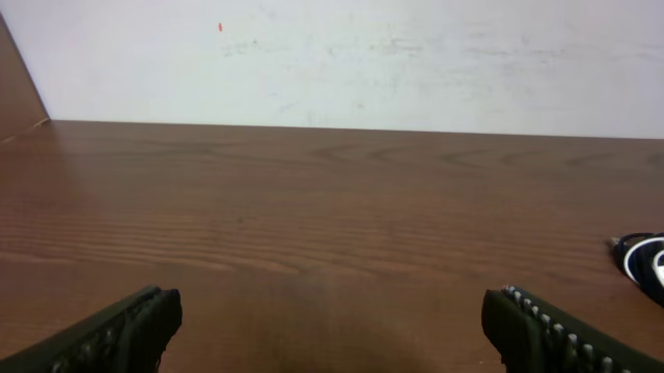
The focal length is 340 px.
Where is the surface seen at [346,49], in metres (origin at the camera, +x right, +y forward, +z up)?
(0.018, 0.540, 0.221)

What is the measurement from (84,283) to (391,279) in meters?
0.282

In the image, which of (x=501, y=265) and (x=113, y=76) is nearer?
(x=501, y=265)

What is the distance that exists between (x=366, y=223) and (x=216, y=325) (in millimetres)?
189

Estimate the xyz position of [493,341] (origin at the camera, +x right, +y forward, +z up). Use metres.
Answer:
(0.045, 0.095, -0.044)

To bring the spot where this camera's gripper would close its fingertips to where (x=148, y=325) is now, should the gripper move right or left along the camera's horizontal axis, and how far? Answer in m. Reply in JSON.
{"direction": "left", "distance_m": 0.045}

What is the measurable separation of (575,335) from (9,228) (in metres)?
0.505

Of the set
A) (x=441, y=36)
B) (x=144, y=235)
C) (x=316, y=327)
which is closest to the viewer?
(x=316, y=327)

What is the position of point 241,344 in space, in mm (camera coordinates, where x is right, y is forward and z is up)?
(-72, 259, -122)

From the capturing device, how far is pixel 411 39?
0.530 metres

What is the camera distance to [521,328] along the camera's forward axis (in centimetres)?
8.1

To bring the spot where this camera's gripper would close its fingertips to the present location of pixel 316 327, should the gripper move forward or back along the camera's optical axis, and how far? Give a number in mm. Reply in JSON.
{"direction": "forward", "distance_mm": 178}

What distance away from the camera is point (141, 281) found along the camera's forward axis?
1.010ft

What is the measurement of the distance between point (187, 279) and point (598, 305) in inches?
14.66

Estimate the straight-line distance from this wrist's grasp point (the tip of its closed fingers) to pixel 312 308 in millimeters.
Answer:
206

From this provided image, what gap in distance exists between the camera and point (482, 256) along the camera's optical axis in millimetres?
345

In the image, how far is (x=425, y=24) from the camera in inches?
20.32

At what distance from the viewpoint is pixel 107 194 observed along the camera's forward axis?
42.5cm

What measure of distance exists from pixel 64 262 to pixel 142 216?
86 millimetres

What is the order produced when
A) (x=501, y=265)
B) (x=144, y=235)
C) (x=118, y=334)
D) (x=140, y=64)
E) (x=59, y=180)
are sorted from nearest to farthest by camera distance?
(x=118, y=334) → (x=501, y=265) → (x=144, y=235) → (x=59, y=180) → (x=140, y=64)

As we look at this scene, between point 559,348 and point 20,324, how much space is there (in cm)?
36.8

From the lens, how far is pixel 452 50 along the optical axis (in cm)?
53.5

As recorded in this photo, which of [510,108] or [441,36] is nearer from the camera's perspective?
[441,36]

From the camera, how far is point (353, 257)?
341 millimetres

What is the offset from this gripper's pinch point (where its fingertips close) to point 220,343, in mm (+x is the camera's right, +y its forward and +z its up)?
(-87, 164, -87)

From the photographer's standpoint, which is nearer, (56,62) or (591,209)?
(591,209)

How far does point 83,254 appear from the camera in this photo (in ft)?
1.102
